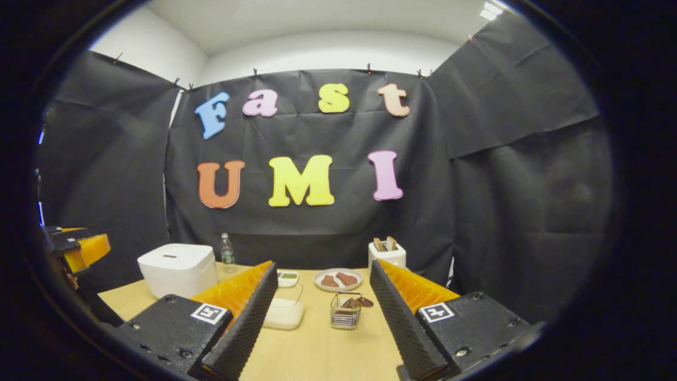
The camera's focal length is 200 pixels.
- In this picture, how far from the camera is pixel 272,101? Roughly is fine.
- Somewhere near 108 cm.
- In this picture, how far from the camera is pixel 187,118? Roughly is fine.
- Somewhere near 91 cm.
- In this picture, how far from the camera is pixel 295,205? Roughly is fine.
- Somewhere near 104 cm.
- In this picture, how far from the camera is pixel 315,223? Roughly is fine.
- Somewhere near 103 cm.
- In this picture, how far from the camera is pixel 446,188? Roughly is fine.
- Somewhere near 104 cm.
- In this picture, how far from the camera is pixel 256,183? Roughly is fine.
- Somewhere near 102 cm.
